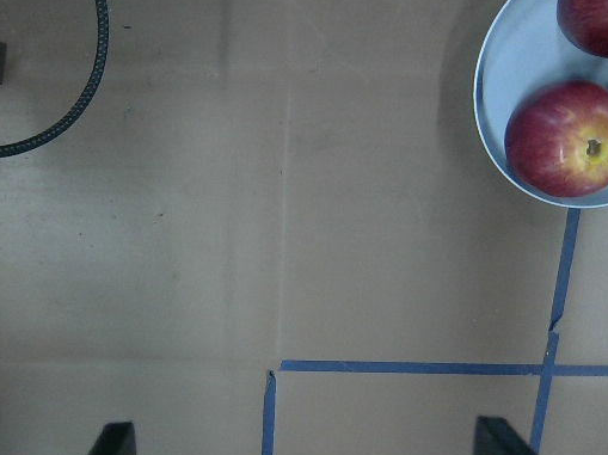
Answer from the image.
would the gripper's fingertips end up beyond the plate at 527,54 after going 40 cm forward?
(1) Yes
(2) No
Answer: 1
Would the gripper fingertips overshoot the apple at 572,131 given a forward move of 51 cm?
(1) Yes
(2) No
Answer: 1
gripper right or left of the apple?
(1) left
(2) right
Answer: 1
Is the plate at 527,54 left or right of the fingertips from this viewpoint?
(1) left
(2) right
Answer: 2
